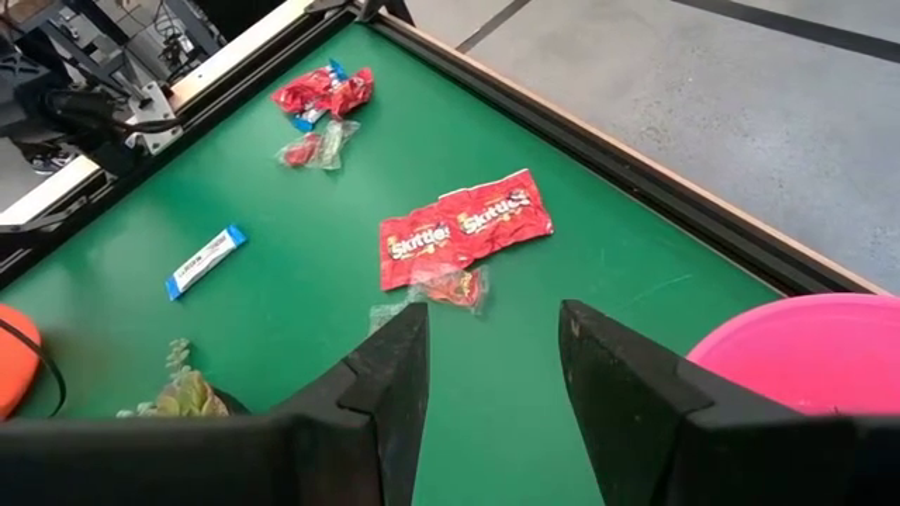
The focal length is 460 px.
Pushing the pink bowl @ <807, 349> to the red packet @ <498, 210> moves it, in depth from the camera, farther
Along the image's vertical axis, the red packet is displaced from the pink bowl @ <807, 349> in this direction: up.
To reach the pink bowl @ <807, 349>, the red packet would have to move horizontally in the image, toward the right.
